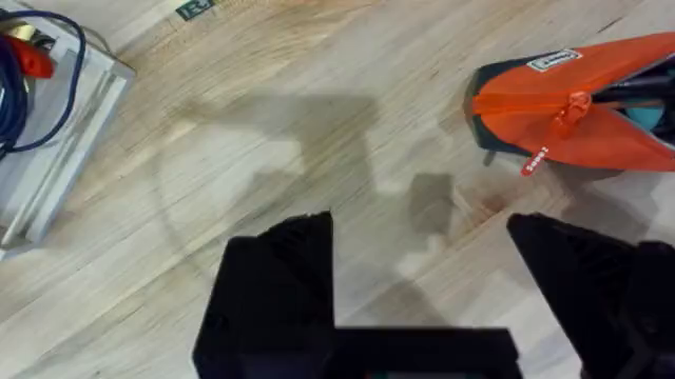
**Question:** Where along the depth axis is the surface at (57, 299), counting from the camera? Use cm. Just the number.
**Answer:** 34.9

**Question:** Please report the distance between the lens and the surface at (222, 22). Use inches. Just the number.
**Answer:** 13.3

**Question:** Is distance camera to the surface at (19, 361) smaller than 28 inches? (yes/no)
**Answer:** yes

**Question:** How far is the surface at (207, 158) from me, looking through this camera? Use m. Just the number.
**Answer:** 0.349

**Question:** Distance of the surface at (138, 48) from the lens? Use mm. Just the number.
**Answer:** 335

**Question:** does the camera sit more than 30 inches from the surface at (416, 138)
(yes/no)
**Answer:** no

